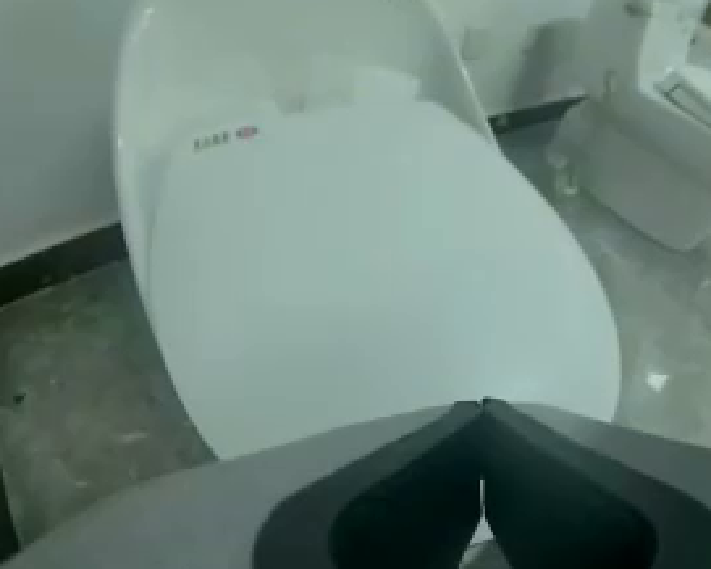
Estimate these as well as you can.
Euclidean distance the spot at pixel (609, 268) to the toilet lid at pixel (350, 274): 86.5 centimeters.
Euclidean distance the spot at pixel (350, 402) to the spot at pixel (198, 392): 10.1 centimeters.
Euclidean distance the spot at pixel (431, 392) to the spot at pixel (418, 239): 13.2 centimeters.
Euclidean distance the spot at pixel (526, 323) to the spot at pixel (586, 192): 99.6 centimeters.
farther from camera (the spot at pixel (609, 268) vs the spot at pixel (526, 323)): The spot at pixel (609, 268).
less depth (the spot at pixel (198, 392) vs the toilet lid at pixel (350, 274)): The spot at pixel (198, 392).
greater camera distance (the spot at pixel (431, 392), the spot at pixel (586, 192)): The spot at pixel (586, 192).
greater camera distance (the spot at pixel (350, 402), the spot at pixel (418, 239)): The spot at pixel (418, 239).
